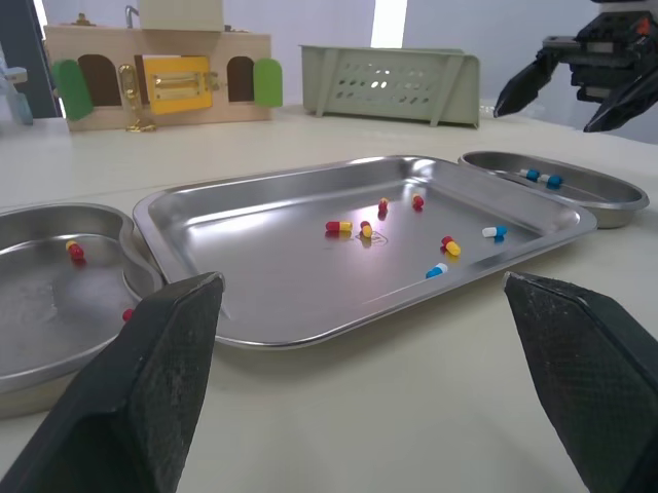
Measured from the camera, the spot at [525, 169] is 45 centimeters away.
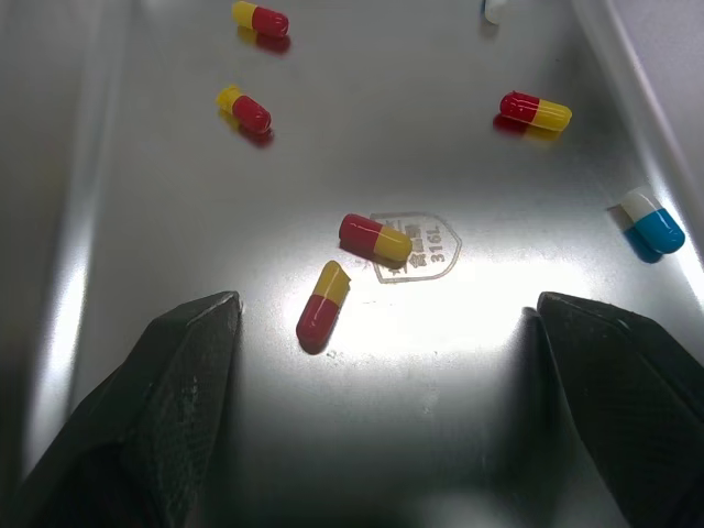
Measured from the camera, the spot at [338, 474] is 9 centimeters away.
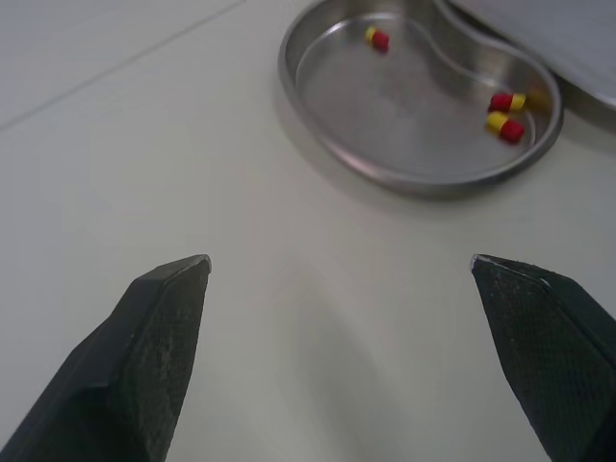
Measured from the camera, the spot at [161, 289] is 7 centimeters away.
